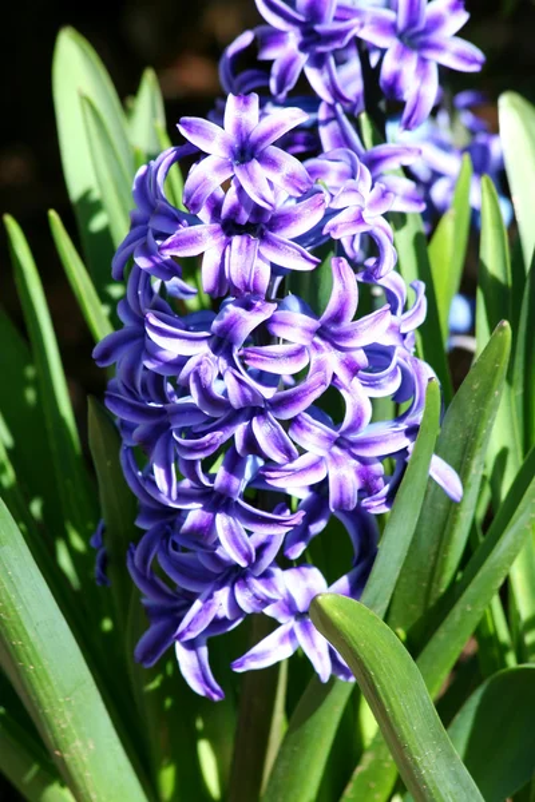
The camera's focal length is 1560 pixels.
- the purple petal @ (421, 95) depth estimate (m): 0.38
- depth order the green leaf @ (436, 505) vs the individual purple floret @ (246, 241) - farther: green leaf
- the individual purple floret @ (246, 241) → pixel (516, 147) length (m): 0.14
